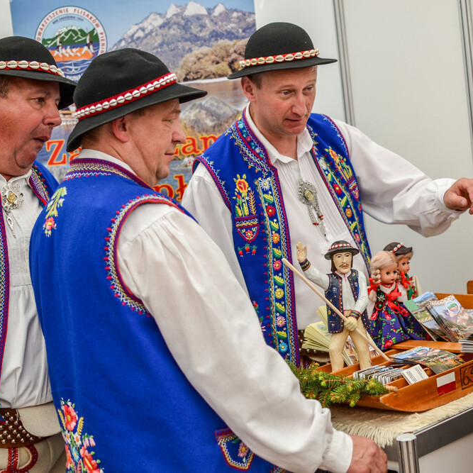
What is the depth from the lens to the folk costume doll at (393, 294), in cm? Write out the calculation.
Opposite edges: (381, 250), (417, 340)
True size across the line of sight ~ 32.0 cm
Size in the image = sqrt((417 - 381)**2 + (340 - 250)**2) = 97 px
Focal length ~ 700 px
Distance from the camera = focal length * true size / size in the image = 700 * 32.0 / 97 = 230.9 cm
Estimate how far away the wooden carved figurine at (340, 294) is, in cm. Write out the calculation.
Opposite edges: (329, 247), (364, 369)
True size across the line of sight ~ 37.2 cm
Size in the image = sqrt((364 - 329)**2 + (369 - 247)**2) = 127 px
Distance from the camera = focal length * true size / size in the image = 700 * 37.2 / 127 = 205.0 cm
